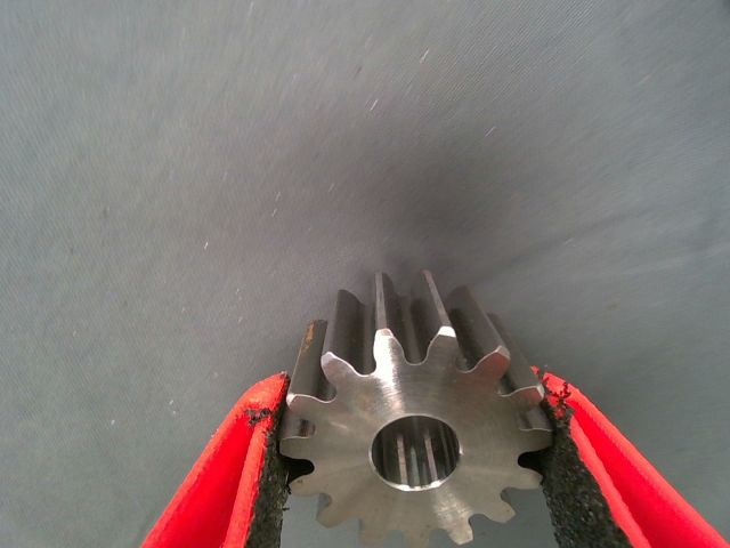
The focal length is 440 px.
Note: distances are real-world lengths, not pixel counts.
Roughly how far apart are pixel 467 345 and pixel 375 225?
2.20 inches

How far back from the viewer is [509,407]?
74 mm

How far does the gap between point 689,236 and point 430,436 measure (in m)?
0.100

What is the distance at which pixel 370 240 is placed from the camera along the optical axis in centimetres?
12.7

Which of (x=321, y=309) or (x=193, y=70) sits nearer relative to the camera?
(x=193, y=70)

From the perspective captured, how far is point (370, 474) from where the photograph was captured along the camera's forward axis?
0.254ft

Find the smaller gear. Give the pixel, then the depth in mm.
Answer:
(412, 429), 84 mm

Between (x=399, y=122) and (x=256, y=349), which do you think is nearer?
(x=399, y=122)

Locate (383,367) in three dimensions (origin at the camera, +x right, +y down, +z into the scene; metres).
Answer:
(0.002, 0.016, 0.072)

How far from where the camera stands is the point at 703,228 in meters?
0.124

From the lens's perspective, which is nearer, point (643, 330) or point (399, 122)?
point (399, 122)

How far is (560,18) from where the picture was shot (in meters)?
0.105

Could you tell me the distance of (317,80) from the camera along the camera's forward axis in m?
0.110

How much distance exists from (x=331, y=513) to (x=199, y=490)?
2.7cm

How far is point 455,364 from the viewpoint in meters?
0.072

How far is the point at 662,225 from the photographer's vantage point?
0.124m

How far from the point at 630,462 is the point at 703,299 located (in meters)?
0.093

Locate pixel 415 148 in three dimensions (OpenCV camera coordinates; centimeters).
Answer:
(1.2, -3.2, 11.7)
